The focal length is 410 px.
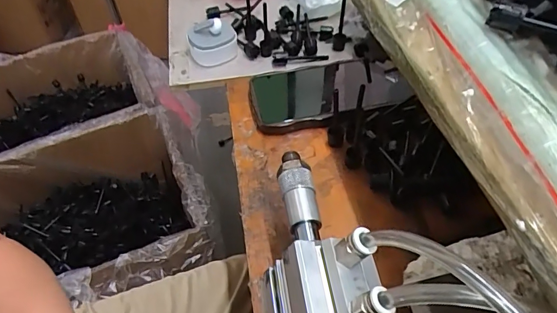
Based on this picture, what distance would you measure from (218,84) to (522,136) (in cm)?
33.5

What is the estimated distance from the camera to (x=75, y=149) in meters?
0.788

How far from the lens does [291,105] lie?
0.490 metres

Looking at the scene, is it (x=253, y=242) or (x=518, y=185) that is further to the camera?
(x=253, y=242)

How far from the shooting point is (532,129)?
19.1cm

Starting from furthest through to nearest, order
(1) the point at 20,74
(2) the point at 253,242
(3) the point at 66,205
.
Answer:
(1) the point at 20,74 > (3) the point at 66,205 > (2) the point at 253,242

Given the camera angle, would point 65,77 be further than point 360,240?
Yes

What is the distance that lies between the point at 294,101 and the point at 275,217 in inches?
7.11

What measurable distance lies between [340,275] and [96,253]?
0.636 m

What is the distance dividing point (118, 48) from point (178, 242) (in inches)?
22.93

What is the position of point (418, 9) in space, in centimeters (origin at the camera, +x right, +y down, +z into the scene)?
(8.8, -9.2, 27.2)

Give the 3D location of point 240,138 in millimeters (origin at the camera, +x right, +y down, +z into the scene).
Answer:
(-38, -18, 402)

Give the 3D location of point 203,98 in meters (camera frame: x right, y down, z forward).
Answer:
(-0.248, -0.190, 1.349)

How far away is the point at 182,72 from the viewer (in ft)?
1.543

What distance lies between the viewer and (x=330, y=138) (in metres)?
0.389

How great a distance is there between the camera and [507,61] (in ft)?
0.724

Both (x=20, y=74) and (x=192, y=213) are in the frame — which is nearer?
(x=192, y=213)

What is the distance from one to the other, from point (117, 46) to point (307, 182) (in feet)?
2.825

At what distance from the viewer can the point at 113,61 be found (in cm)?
100.8

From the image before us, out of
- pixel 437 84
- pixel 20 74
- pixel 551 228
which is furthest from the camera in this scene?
pixel 20 74

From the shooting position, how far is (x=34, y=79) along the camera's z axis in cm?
98.4

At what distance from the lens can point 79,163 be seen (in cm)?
81.1

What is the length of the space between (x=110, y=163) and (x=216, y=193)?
0.902 feet
